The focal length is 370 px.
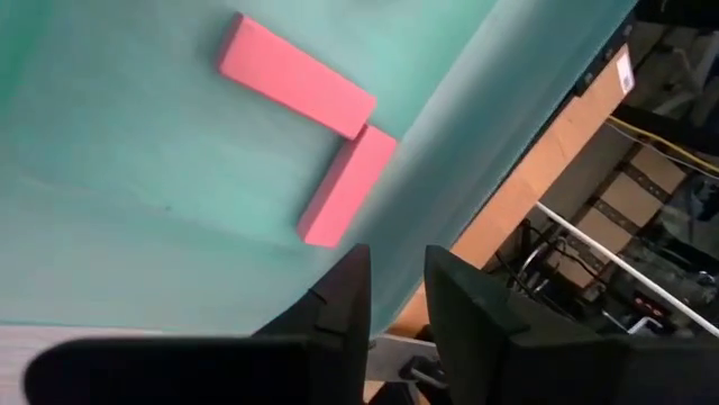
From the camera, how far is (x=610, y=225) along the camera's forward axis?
2098 mm

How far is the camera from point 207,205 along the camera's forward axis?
0.603ft

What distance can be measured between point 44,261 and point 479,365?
18.4cm

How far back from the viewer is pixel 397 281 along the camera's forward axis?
210 millimetres

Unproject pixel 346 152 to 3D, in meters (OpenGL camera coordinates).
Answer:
(-0.006, 0.027, -0.200)

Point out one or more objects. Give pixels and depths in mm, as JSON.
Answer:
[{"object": "teal tray", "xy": [136, 169], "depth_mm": 158}]

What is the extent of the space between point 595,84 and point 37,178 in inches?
14.24

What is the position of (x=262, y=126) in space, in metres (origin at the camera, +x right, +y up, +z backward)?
(-0.046, 0.036, -0.177)

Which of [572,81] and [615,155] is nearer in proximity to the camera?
[572,81]

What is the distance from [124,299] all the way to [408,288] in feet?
0.497

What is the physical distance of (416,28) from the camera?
19.0 cm

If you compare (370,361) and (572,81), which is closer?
(572,81)

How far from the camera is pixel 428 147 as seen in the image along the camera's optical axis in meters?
0.227

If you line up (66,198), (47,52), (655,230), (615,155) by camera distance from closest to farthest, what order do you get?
(47,52)
(66,198)
(615,155)
(655,230)

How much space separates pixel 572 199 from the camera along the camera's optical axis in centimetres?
198.2

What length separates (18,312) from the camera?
0.164 metres

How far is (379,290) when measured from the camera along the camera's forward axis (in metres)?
0.212

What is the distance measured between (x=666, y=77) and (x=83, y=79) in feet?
7.999
